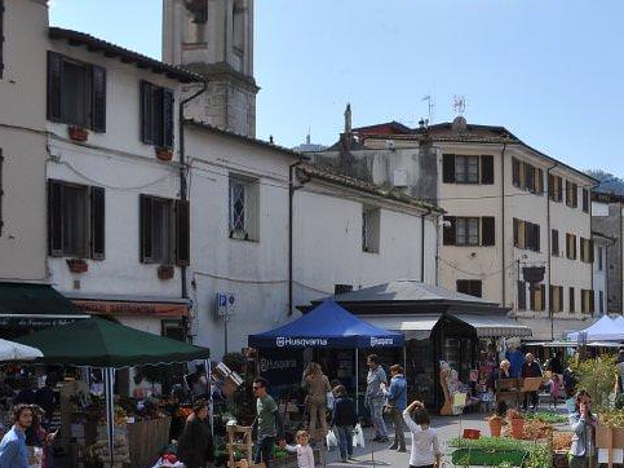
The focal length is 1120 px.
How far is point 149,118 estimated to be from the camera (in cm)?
2848

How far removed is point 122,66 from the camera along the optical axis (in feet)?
90.7

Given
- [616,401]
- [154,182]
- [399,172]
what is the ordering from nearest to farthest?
[616,401] → [154,182] → [399,172]

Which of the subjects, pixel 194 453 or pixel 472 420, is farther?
pixel 472 420

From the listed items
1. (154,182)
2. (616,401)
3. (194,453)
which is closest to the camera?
(194,453)

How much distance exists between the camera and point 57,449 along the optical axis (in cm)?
2087

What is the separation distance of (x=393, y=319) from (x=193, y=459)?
15.6 meters

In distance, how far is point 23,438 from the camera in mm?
12781

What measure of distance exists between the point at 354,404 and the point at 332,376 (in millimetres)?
9934

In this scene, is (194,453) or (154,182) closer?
(194,453)

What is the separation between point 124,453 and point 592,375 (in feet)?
29.1

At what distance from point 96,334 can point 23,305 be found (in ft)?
13.9

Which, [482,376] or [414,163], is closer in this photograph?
[482,376]

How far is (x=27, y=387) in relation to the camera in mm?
22940

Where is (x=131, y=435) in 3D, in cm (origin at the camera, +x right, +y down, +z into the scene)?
(-322, 363, 2044)

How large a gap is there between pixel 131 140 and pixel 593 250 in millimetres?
41137

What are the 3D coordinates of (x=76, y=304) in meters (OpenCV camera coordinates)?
(-5.11, 1.59, 25.46)

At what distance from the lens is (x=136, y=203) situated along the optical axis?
27995mm

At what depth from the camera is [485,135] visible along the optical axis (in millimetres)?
50500

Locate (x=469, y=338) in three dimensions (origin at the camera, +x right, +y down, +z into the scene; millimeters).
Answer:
(4783, 3154, 33548)

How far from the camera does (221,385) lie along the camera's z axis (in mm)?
25112

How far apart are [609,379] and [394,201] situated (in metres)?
20.5

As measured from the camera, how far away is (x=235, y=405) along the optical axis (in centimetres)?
2270
